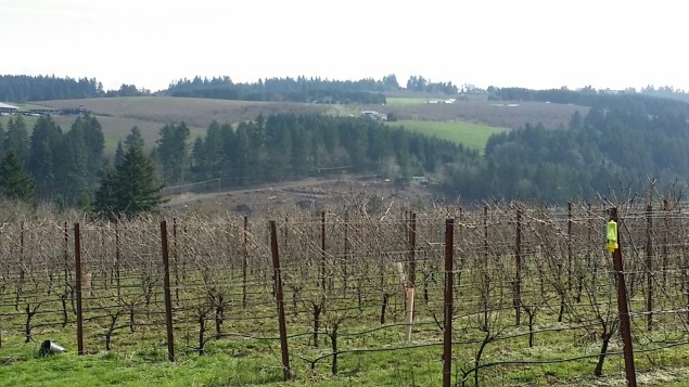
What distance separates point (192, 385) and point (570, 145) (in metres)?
59.8

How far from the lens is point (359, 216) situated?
1409 cm

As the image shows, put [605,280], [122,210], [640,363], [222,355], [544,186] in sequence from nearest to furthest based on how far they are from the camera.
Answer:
[640,363], [222,355], [605,280], [122,210], [544,186]

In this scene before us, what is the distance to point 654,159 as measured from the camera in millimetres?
60594

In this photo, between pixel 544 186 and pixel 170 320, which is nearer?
pixel 170 320

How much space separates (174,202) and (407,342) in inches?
1593

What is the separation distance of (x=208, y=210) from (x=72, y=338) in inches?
1236

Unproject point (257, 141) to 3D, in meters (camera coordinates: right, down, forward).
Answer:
(-6.92, -4.15, 56.38)

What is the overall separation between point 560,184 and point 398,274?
3959 cm

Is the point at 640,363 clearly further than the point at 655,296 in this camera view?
No

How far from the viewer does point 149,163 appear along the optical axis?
1426 inches

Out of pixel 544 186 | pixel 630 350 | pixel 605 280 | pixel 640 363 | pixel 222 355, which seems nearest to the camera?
pixel 630 350

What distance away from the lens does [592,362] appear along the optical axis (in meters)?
8.02

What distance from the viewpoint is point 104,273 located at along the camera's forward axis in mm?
16656

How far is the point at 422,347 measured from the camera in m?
9.19

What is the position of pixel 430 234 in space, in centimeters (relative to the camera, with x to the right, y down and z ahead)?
(214, 103, 1764)

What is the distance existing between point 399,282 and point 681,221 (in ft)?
14.8

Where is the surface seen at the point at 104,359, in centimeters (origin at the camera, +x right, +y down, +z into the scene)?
(-312, 216, 921)

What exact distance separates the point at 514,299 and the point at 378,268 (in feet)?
13.2

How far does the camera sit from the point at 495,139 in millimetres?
68750

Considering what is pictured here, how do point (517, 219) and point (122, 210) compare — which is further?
point (122, 210)

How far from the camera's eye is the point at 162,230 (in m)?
8.62

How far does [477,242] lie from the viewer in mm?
13586
